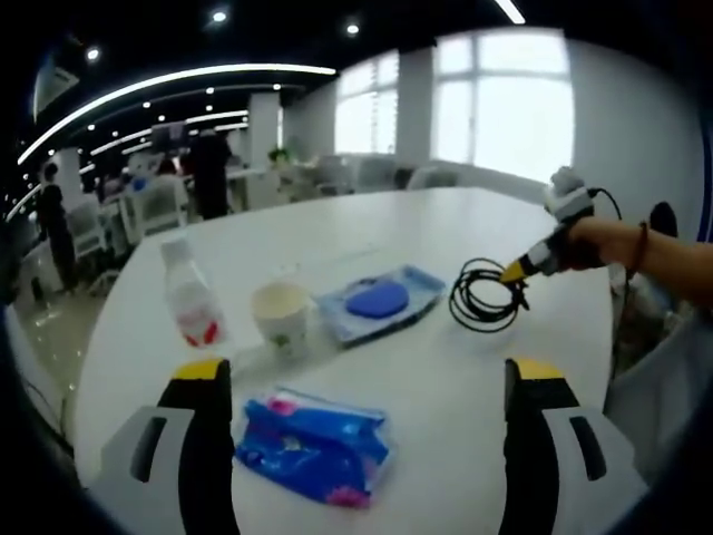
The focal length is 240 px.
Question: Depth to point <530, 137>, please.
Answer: 162.7cm

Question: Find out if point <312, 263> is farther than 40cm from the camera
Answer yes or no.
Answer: yes

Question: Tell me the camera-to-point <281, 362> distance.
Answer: 26.0cm

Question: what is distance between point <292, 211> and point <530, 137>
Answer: 224.4cm

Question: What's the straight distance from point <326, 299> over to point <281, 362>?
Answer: 13.2cm

